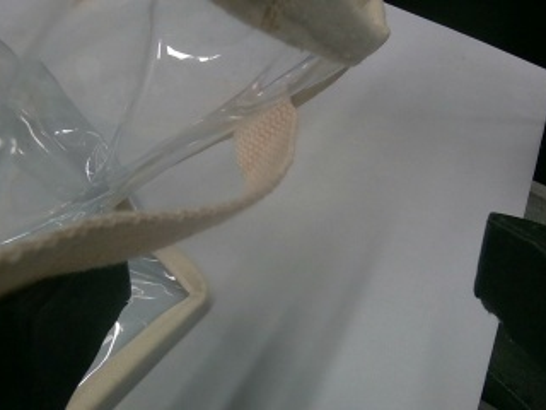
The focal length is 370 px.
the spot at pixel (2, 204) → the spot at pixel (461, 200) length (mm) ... 290
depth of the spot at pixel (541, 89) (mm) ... 440
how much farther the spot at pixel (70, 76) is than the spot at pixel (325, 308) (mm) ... 85
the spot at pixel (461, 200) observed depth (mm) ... 273
